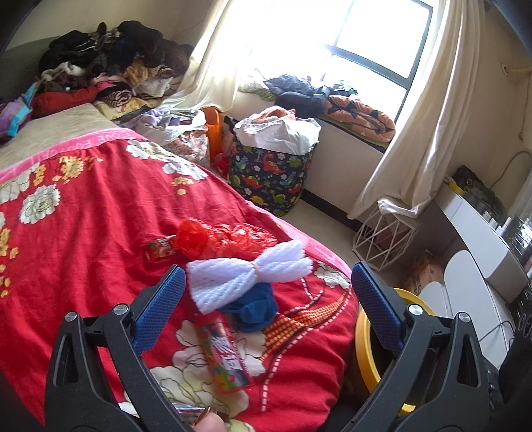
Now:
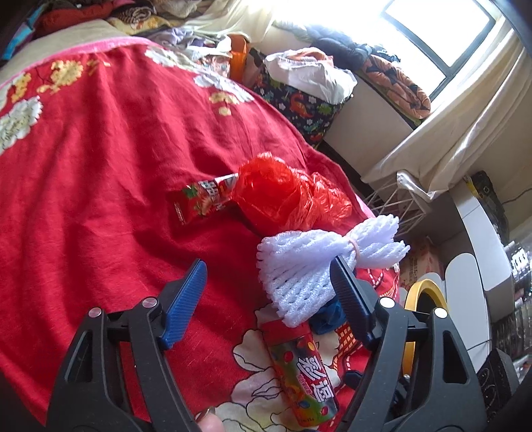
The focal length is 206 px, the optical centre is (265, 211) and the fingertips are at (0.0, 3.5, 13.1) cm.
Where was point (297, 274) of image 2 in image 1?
[210, 285]
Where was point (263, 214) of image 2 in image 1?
[188, 253]
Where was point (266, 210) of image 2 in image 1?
[190, 250]
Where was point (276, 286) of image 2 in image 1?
[195, 292]
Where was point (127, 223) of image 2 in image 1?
[121, 263]
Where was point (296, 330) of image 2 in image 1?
[207, 317]
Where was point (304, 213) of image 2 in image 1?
[214, 249]
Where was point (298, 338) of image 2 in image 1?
[211, 324]
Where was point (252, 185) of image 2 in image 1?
[182, 237]
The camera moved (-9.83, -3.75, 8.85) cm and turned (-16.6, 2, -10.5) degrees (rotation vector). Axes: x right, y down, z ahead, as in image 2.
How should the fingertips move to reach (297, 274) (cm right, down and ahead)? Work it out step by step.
In image 1: (210, 285)
Lens distortion: too large to triangulate
Depth ≈ 12.6 cm
Right of the camera ≈ 2.1 cm
Down from the camera ≈ 4.0 cm
Offset = (right, down, depth) − fingertips = (2.1, 4.0, 12.6) − (0.0, 3.5, 13.1) = (2.1, 0.5, -0.5) cm
Between the fingers? maybe
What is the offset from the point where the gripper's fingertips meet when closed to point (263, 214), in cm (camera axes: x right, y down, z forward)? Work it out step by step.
In image 1: (188, 253)
Lens distortion: too large to triangulate
Depth ≈ 13.6 cm
Right of the camera = (x − centre x) × depth ÷ focal length = (263 − 265) × 13.6 ÷ 206 = -0.1 cm
Down from the camera = (y − centre y) × depth ÷ focal length = (214 − 211) × 13.6 ÷ 206 = 0.2 cm
Offset = (right, down, depth) − fingertips = (-0.1, 0.2, 13.6) − (0.0, 3.5, 13.1) = (-0.1, -3.3, 0.5) cm
Between the fingers? no
